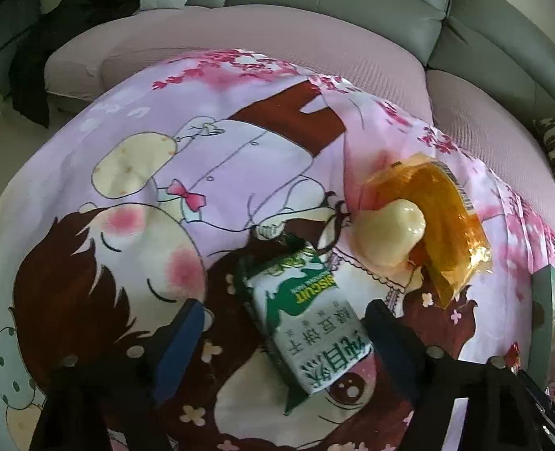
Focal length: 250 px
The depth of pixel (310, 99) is 0.217 m.
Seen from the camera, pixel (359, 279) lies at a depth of 0.137 m.
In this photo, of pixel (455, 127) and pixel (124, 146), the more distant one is pixel (455, 127).
